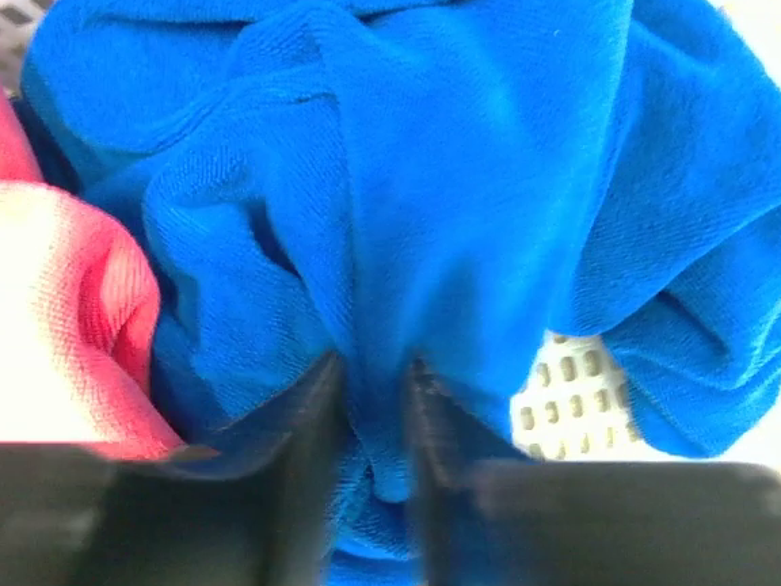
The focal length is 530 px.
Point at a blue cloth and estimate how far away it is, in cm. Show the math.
Pixel: (385, 166)
Edge pixels: (158, 325), (756, 60)
Apparent span = √((756 - 158)² + (325 - 60)²) = 654 px
Real span ≈ 16.7 cm
Distance = focal length × real span / apparent span = 530 × 16.7 / 654 = 13.5 cm
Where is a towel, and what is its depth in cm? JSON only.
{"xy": [60, 295], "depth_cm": 10.7}
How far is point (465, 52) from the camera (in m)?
0.118
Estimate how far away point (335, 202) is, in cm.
13.1
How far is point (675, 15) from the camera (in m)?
0.139
